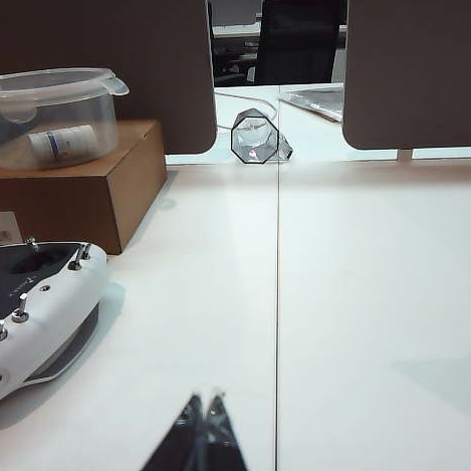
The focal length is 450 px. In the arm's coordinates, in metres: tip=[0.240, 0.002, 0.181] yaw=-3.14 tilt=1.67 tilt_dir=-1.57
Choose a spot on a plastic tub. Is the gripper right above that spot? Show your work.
Plastic tub: pixel (49, 119)
Where the gripper would land: below the image
Error right in the image: about -0.196 m
Error up in the image: about 0.394 m
Image right, in the arm's axes = (cos(yaw), sin(yaw)) = (cos(-3.14), sin(-3.14)) = (-1.000, -0.002)
Image up, in the arm's axes = (-sin(yaw), cos(yaw)) = (0.002, -1.000)
Move = error right * image right + error up * image up = -0.196 * (-1.000, -0.002) + 0.394 * (0.002, -1.000) = (0.197, -0.394) m
New position = tip + move = (0.240, 0.002) + (0.197, -0.394) = (0.437, -0.392) m
Distance to move = sqrt(0.197^2 + (-0.394)^2) = 0.441 m
Lined up (within 0.02 m)? 0.441 >= 0.02, so no
